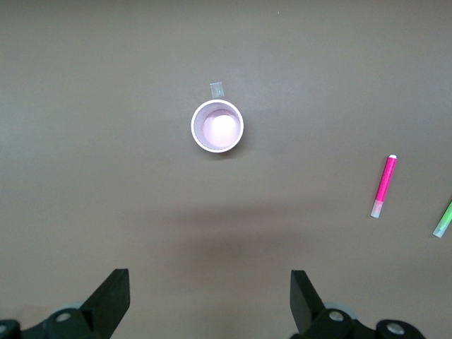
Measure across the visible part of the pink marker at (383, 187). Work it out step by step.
Real size ≈ 13.2 cm
Edge pixels: (374, 217), (393, 155)
Size in the image = sqrt((393 - 374)^2 + (217 - 155)^2) = 65 px
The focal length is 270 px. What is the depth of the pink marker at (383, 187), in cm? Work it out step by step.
Depth = focal length * real size / size in the image = 270 * 13.2 / 65 = 54.8 cm
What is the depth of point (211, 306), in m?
0.606
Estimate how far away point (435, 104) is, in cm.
52.7
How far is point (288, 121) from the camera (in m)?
0.544
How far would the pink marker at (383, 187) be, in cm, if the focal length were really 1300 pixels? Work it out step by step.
Depth = focal length * real size / size in the image = 1300 * 13.2 / 65 = 264.0 cm
